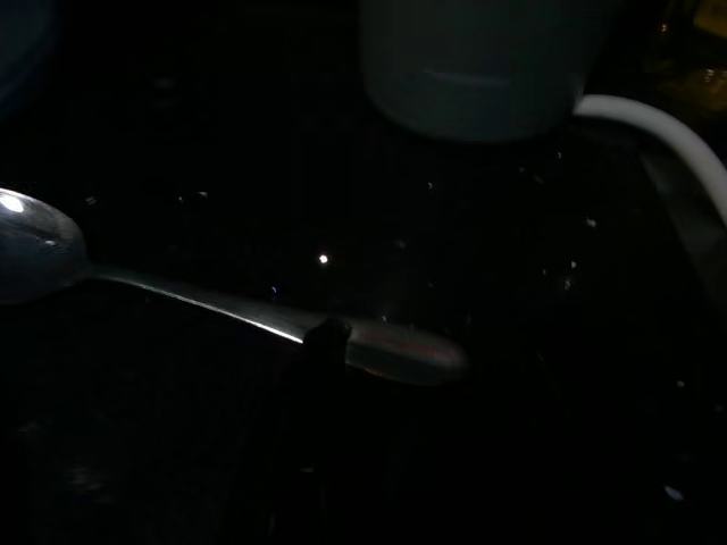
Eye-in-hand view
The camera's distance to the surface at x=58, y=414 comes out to 0.120m.
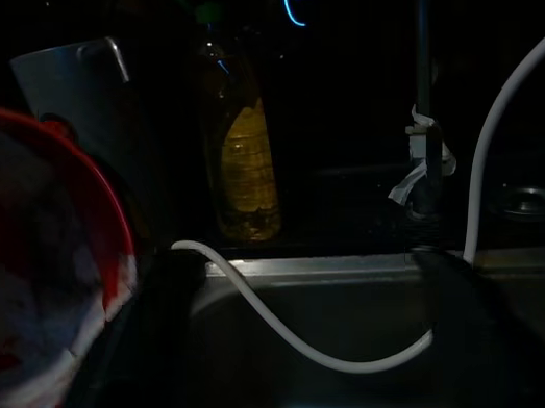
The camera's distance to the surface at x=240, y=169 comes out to 0.485m.
